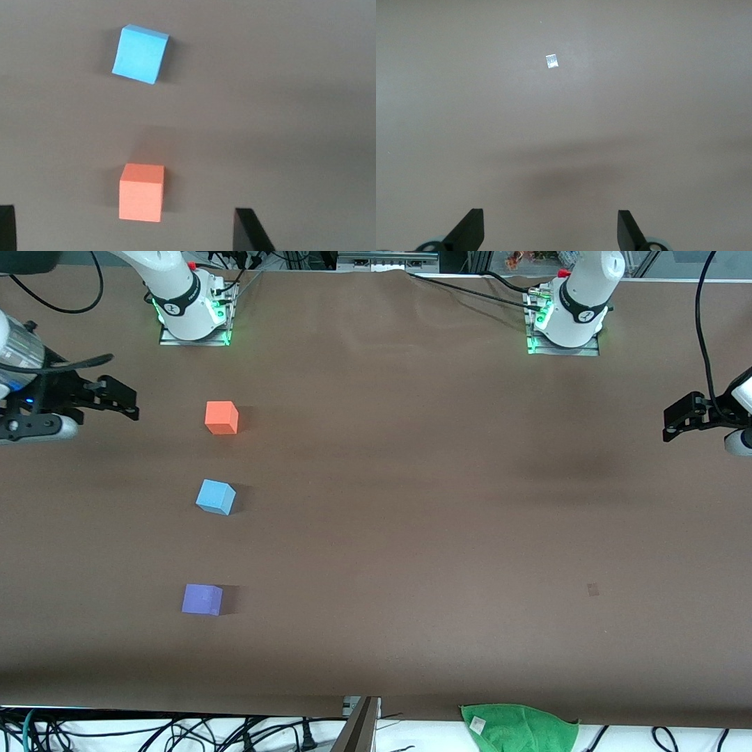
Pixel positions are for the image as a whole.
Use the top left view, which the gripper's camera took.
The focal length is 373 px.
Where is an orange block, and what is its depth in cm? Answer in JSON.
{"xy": [141, 191], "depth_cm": 54.1}
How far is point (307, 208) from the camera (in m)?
0.580
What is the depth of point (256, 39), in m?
0.526
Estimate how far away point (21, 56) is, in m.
0.561
